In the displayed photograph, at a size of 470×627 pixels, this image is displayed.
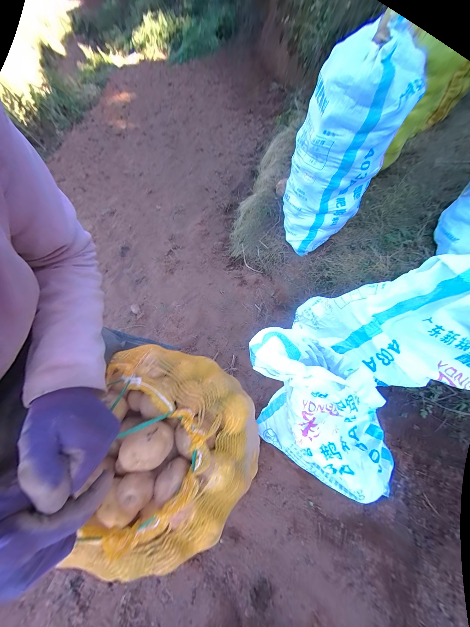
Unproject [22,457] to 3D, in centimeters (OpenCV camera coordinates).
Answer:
(-16.8, 11.4, 16.4)

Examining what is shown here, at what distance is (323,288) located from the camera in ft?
3.967

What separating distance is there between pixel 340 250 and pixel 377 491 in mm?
1094

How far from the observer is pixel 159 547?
0.803 ft

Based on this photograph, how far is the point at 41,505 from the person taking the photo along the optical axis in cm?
15.7

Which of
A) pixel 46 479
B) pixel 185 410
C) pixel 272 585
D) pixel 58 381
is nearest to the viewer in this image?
pixel 46 479

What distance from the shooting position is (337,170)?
0.864 meters

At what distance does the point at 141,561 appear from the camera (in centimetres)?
23.9

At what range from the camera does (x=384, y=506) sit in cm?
77.3

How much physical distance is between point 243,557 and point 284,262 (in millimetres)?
1352

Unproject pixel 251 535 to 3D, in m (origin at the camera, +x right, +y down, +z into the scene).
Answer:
(0.061, 0.817, 0.759)

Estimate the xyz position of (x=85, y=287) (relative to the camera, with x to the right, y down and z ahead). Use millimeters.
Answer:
(-195, -33, 269)

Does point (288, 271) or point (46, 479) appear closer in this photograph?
point (46, 479)

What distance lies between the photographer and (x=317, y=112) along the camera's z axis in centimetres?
76.8

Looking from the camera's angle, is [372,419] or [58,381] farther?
[372,419]

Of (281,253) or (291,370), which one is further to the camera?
(281,253)

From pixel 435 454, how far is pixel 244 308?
42.74 inches

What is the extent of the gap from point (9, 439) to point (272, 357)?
405 mm

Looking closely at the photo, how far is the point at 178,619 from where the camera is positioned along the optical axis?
69.1cm

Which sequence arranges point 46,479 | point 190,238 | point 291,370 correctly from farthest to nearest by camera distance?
point 190,238
point 291,370
point 46,479

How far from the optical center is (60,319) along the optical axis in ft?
0.777

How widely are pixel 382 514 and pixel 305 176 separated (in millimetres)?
1406

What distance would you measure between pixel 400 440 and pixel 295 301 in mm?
777
